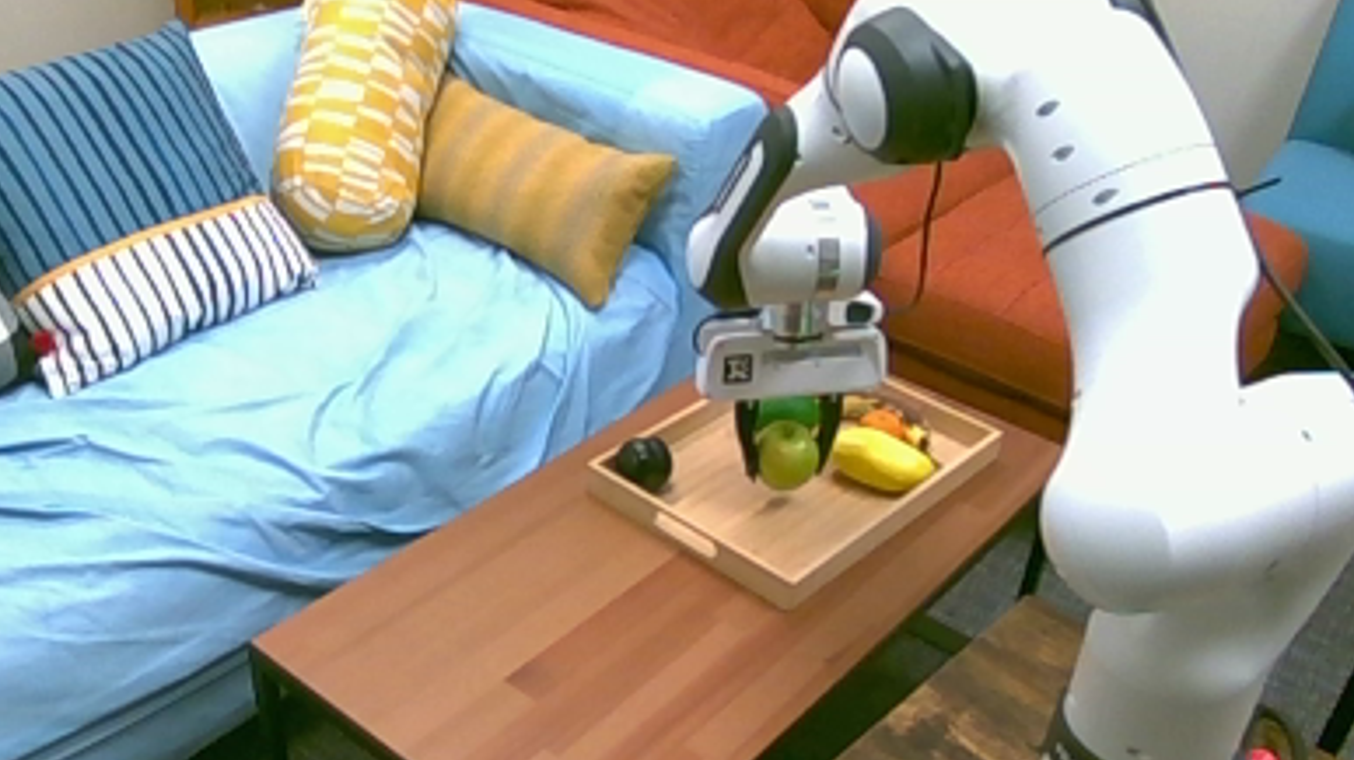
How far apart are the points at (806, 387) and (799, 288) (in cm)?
18.9
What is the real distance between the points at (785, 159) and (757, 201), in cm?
5.7
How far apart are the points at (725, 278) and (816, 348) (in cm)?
21.5
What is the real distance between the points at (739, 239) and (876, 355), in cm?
29.4
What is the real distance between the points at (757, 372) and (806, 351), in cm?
5.5
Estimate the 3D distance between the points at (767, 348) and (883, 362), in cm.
12.5
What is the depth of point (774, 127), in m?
1.146
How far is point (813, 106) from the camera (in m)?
1.116
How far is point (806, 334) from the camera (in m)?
1.413
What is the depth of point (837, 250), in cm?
127.1
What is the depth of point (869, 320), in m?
1.415
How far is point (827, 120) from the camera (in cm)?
110.3
